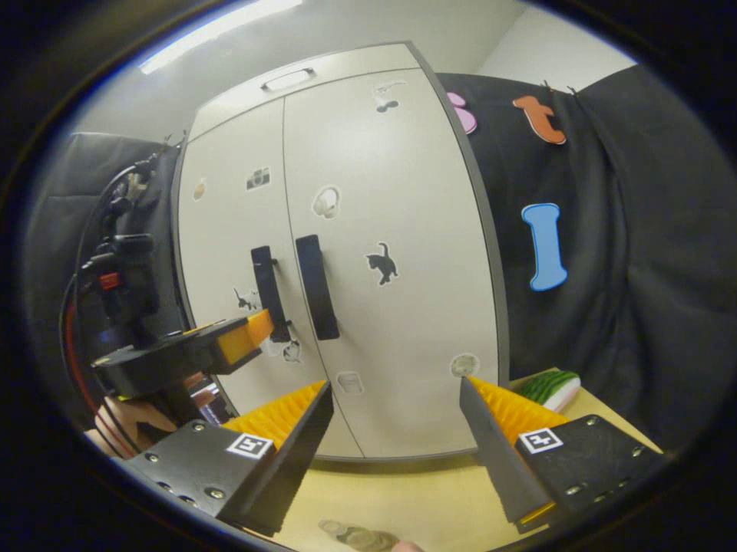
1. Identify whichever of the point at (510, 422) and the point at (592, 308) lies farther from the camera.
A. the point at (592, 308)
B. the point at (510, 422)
A
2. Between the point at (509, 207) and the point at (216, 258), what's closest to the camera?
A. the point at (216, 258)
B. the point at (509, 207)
A
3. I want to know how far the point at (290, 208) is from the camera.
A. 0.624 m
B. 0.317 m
B
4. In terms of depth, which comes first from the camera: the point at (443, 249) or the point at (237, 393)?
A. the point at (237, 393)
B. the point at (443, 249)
B
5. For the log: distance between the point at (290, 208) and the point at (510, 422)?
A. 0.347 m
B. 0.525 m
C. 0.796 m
A
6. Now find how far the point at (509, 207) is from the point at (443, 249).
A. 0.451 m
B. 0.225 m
A
